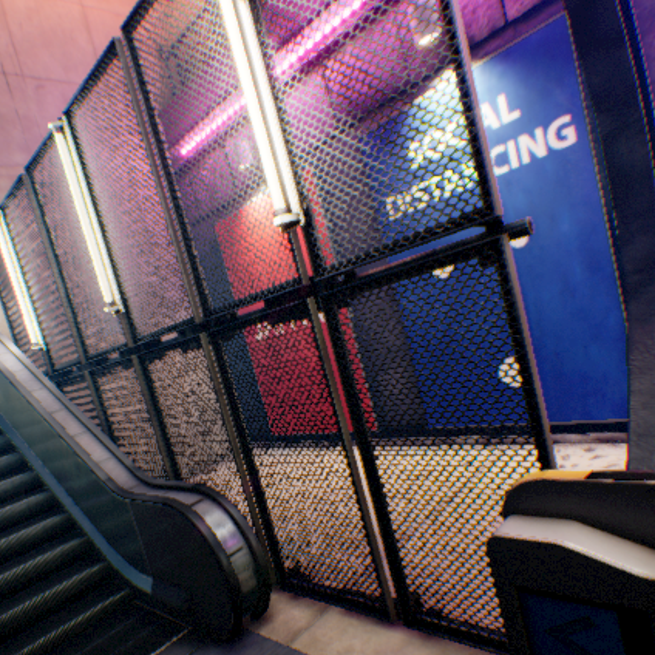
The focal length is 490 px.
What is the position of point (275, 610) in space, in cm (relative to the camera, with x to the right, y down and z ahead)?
(-45, 241, 390)

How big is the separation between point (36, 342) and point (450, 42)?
6.14 metres

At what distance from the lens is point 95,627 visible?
4.13 metres

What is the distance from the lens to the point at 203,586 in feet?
11.9

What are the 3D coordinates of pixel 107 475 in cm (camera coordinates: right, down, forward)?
(-221, 148, 454)

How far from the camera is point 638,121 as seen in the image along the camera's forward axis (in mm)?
4450

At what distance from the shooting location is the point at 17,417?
5.79 metres

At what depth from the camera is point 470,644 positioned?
118 inches

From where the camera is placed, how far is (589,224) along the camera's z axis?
19.5 feet

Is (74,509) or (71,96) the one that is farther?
(71,96)

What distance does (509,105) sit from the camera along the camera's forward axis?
625 centimetres

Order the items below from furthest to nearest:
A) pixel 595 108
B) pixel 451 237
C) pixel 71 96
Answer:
pixel 71 96, pixel 451 237, pixel 595 108

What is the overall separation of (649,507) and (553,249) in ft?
15.5

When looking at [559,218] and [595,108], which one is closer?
[595,108]

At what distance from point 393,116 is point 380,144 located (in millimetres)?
356

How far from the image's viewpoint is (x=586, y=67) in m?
4.50

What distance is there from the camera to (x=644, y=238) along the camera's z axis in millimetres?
4469

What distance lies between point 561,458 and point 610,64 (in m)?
3.88

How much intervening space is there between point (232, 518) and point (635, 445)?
306 cm

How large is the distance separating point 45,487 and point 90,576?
1589 mm

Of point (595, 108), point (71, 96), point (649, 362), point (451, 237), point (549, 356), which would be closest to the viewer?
point (649, 362)

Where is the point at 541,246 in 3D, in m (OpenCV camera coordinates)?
(2.38, -0.87, 6.26)

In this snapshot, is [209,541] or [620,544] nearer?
[620,544]
